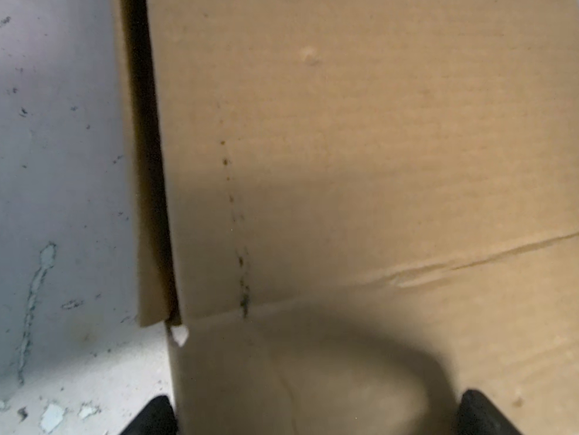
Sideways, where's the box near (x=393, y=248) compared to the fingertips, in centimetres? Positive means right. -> 2.0
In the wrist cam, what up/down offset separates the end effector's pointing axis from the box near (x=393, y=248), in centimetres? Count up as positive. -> 3.2
